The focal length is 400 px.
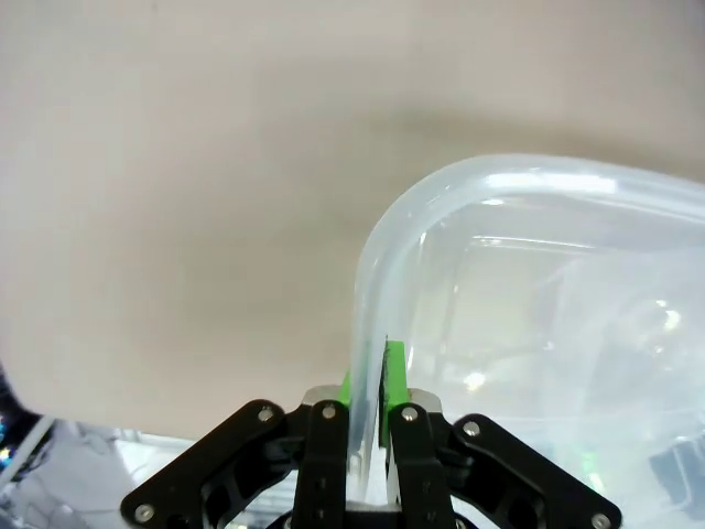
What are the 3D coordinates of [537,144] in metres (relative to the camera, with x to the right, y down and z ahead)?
(0.152, -0.103, 0.293)

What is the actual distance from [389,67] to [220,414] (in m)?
0.36

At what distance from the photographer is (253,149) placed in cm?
29.2

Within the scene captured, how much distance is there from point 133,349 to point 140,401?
71 millimetres

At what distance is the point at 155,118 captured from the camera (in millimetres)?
279

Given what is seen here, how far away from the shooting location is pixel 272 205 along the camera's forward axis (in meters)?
0.31

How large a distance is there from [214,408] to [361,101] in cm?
32.6

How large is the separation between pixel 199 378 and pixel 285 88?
0.919ft

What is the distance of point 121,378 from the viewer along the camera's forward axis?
0.37 meters

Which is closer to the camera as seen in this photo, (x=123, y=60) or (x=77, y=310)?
(x=123, y=60)

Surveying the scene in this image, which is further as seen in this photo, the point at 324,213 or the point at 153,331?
the point at 153,331

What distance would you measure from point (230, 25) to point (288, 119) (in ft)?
0.29

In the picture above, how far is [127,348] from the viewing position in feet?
1.17

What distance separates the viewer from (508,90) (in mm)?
278

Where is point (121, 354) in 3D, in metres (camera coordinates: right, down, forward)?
(-0.238, 0.087, 0.359)

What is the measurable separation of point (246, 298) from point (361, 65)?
21.3 cm

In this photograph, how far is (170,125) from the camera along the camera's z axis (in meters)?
0.28

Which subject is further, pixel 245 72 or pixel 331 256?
pixel 331 256

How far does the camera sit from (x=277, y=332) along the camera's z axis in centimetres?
35.0

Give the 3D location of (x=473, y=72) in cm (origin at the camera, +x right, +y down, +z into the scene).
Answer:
(9.3, -15.3, 27.3)

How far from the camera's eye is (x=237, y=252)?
0.32 m
